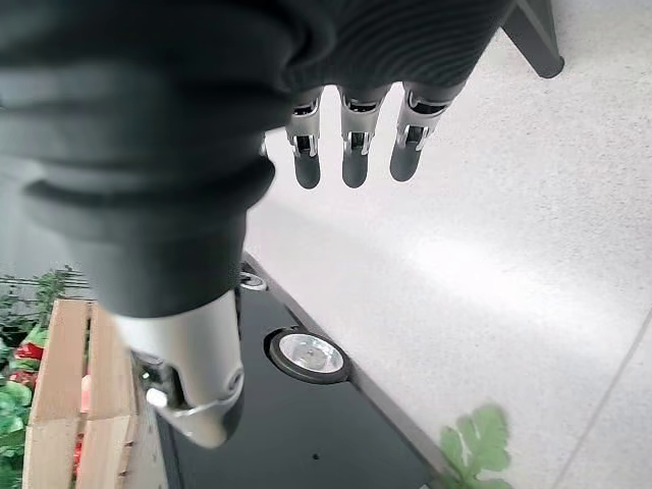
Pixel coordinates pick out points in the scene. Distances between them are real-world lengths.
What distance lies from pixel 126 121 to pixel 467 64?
3.33 inches

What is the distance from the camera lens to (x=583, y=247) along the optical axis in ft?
1.251

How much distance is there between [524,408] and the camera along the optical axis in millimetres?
399

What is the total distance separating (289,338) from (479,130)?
19.58 inches

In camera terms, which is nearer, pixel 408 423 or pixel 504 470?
pixel 504 470

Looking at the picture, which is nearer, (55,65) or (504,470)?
(55,65)

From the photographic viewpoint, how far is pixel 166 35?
0.137 feet

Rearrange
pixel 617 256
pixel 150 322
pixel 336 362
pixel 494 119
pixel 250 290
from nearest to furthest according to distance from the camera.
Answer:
1. pixel 150 322
2. pixel 617 256
3. pixel 494 119
4. pixel 336 362
5. pixel 250 290

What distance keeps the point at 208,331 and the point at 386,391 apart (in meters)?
0.569

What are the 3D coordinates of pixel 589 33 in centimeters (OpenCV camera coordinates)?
(35.2, -28.5, 39.9)

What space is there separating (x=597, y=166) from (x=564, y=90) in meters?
0.117

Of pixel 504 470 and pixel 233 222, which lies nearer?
pixel 233 222

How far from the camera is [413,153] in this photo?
0.160 meters

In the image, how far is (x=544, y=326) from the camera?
39.9 centimetres

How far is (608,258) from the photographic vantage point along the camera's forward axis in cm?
36.0

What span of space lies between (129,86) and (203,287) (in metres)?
0.034

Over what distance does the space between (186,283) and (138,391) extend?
0.484 metres

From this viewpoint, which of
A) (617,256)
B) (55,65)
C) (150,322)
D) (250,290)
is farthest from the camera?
(250,290)

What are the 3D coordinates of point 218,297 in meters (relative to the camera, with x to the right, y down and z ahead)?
(-0.019, 0.008, 0.064)

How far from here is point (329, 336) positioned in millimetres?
731

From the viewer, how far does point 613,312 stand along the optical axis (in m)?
0.348

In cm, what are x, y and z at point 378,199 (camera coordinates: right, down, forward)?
(14.1, -12.5, 67.2)

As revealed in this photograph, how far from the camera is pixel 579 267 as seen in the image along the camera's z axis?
0.381m
